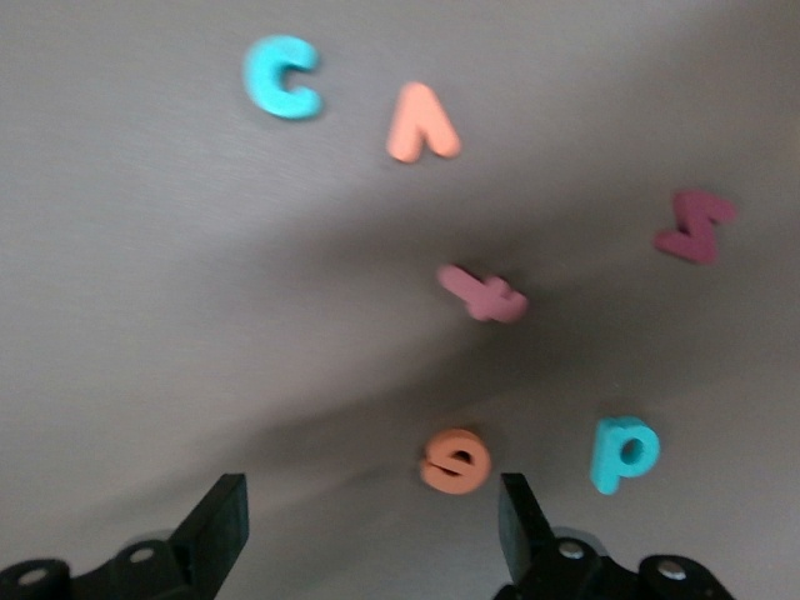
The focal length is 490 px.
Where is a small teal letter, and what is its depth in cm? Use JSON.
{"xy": [273, 55], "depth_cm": 15.5}
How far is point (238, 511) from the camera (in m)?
0.147
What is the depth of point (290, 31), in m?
0.160
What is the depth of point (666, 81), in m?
0.174
